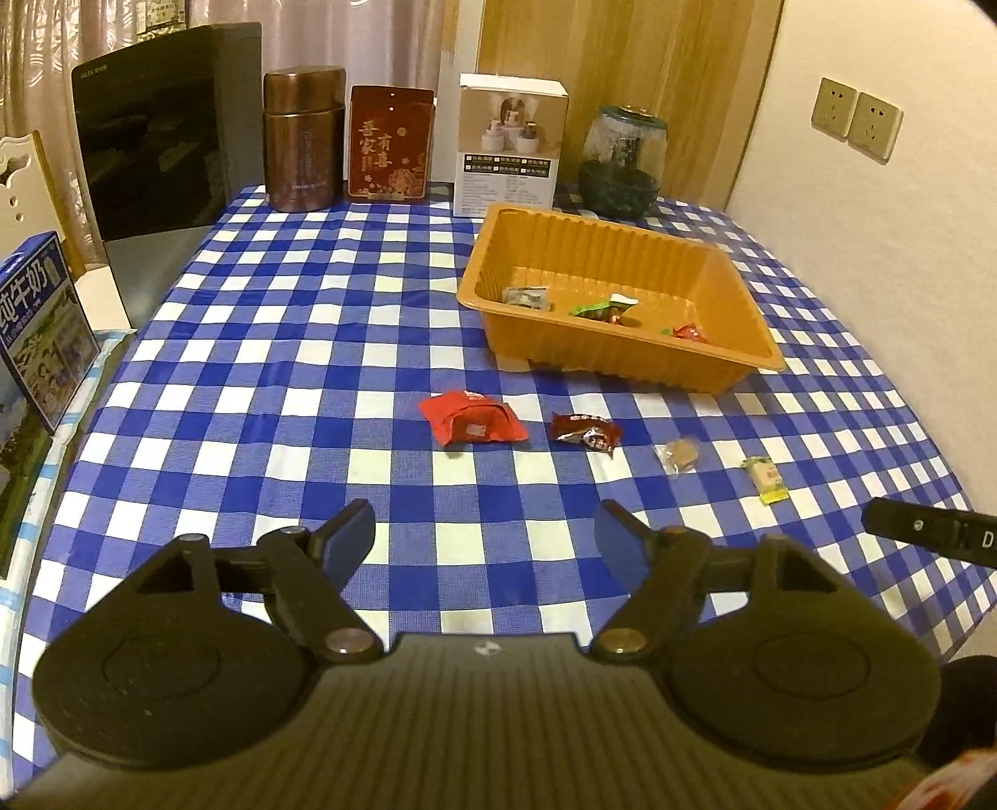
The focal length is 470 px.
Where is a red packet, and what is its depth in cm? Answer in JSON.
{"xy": [455, 414], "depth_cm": 30.8}
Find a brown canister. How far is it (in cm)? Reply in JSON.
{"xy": [303, 100], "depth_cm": 46.7}
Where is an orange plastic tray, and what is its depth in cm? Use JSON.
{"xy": [680, 282], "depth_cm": 49.1}
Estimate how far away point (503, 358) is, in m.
0.40
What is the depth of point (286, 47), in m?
1.06
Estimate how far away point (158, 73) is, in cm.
49.3
